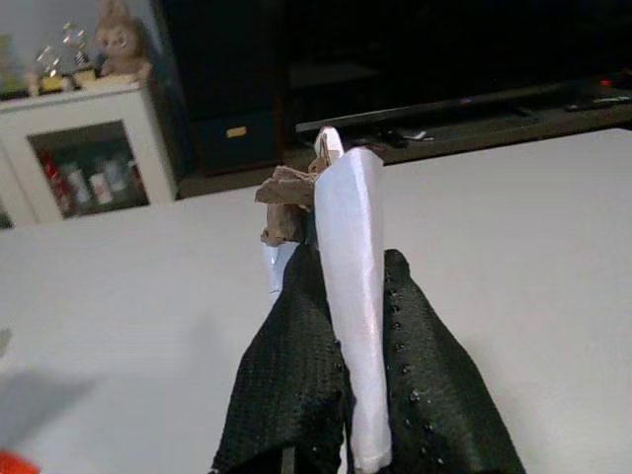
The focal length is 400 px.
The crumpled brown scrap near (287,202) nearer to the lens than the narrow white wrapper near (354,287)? No
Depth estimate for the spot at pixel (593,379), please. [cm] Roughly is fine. 23 cm
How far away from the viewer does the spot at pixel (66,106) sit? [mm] 987 mm
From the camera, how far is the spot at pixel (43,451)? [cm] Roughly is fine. 23 cm
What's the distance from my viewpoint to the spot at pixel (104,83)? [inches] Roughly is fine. 40 in
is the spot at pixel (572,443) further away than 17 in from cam No
